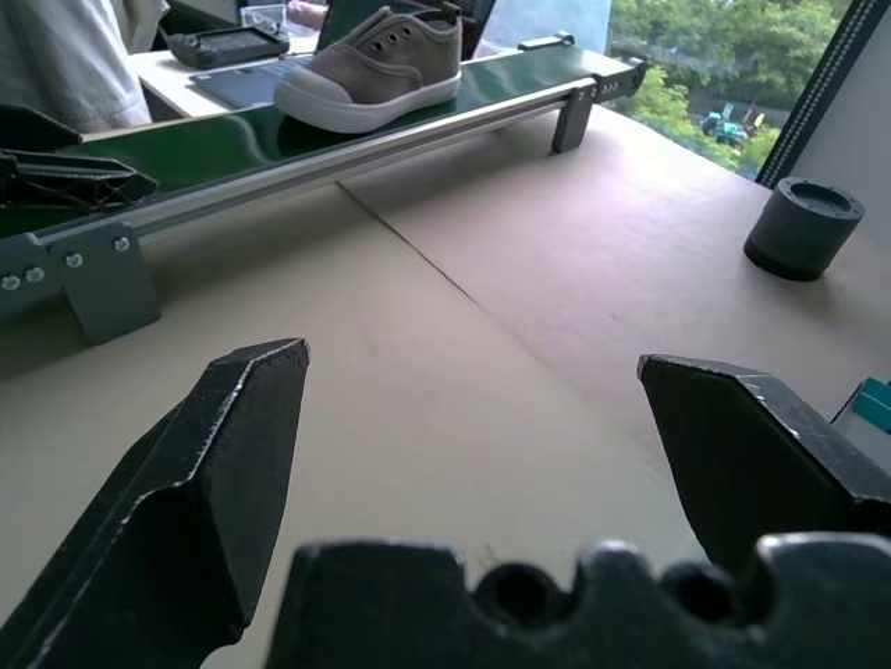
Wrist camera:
> check: width of the shoe < 5 centimetres? (yes/no)
no
> depth of the shoe
Use centimeters. Round it.
36 centimetres
